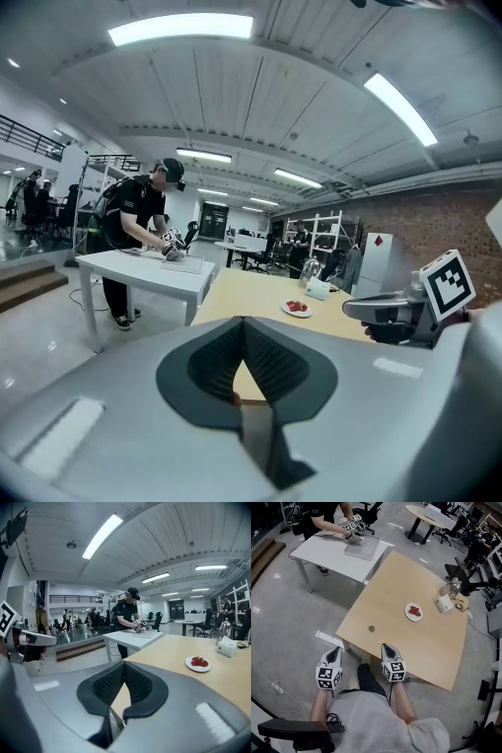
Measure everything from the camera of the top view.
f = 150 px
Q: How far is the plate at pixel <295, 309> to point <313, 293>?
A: 0.29 m
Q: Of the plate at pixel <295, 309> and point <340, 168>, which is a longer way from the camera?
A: point <340, 168>
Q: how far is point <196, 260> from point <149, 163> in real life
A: 4.34 m
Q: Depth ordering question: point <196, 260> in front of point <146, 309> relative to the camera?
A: yes
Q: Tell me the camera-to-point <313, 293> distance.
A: 0.86 m
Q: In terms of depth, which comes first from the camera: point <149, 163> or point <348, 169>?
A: point <348, 169>
